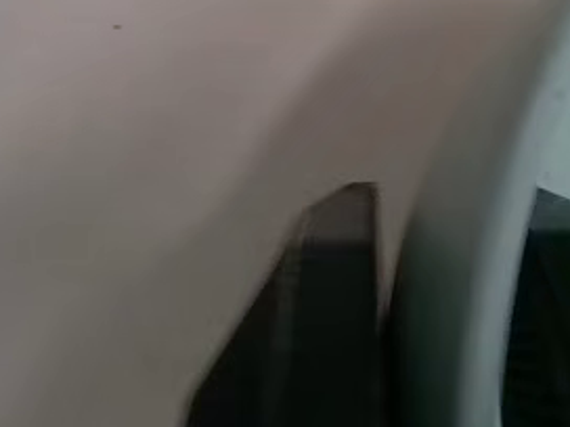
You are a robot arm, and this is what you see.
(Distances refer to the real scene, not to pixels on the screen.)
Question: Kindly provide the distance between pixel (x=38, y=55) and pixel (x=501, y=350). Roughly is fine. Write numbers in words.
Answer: Four inches.

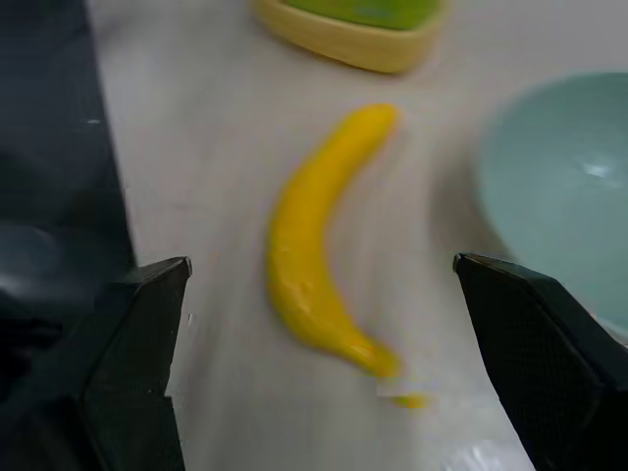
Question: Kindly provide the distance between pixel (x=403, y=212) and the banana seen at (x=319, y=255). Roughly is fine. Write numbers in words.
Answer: Two inches.

